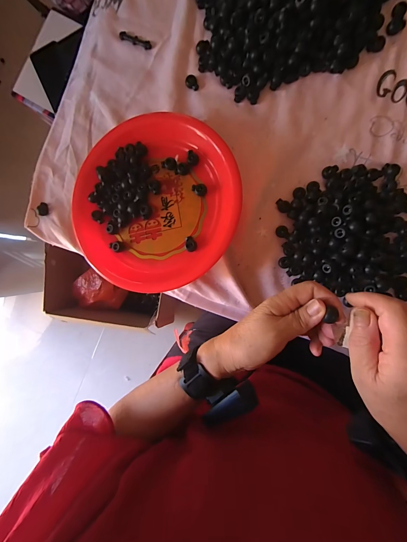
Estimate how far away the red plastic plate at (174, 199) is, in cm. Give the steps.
Endpoints: (157, 112), (157, 293)
True size ≈ 27.9 cm
Size in the image = 293 - 112 = 181 px
Focal length ≈ 250 px
Depth = focal length · true size / size in the image = 250 · 27.9 / 181 = 38.5 cm
